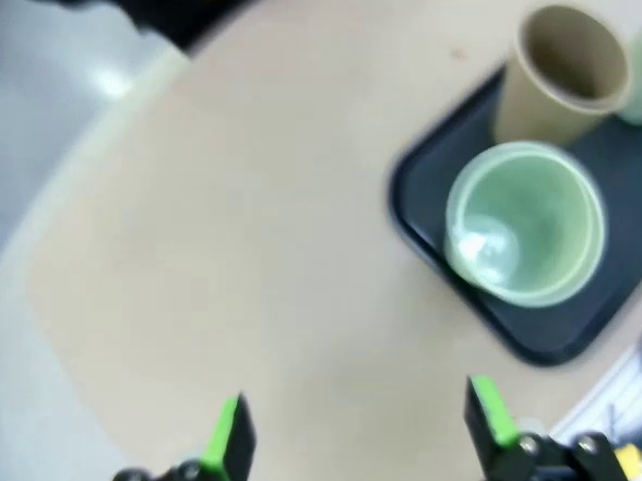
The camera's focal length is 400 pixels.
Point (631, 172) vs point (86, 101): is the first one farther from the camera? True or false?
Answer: false
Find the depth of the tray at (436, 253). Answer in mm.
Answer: around 355 millimetres
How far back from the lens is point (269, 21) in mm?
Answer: around 423 millimetres
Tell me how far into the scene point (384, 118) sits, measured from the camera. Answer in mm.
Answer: around 379 millimetres
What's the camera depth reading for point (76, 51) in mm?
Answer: around 1526 millimetres
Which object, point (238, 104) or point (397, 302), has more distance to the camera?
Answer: point (238, 104)
